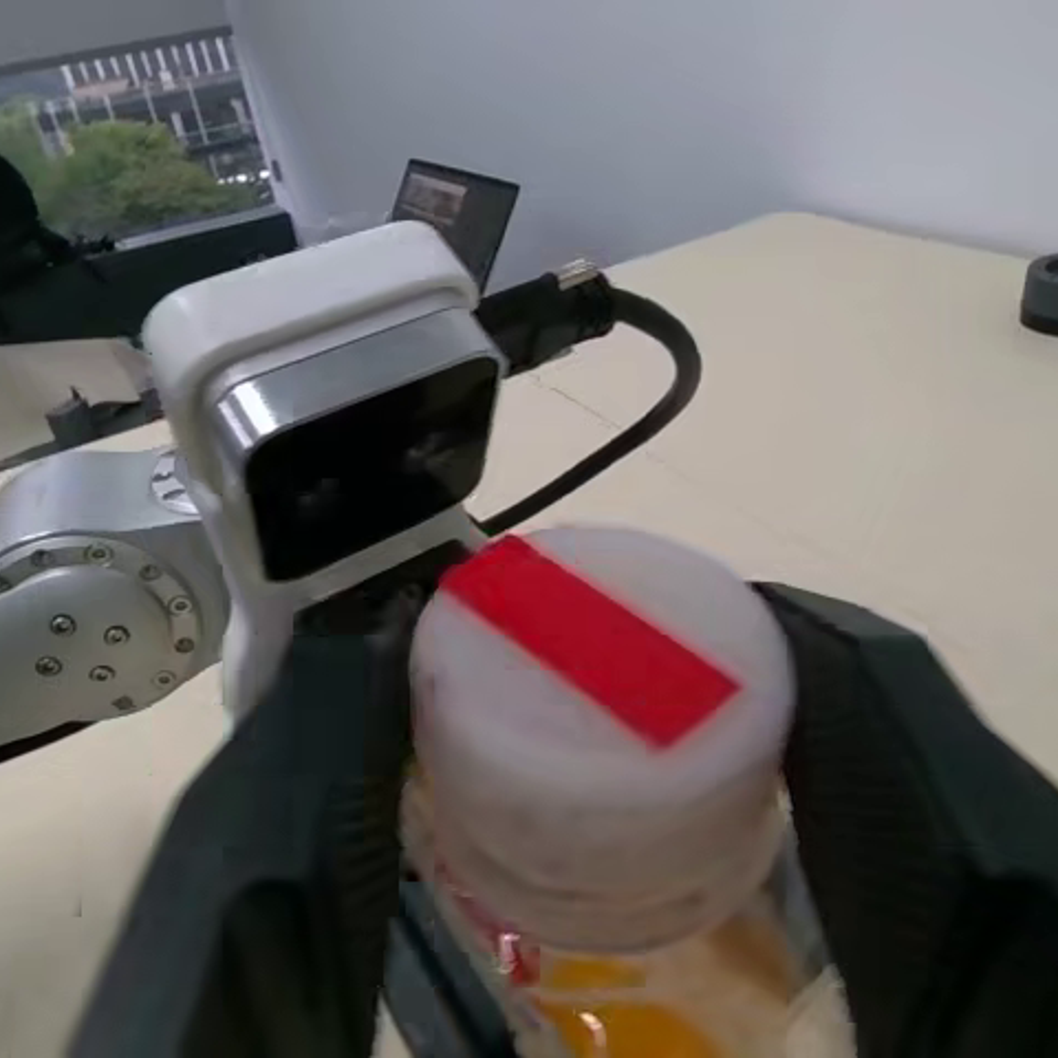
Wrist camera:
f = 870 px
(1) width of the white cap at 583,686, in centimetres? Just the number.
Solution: 3.5
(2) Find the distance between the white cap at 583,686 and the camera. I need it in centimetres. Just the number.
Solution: 8.5
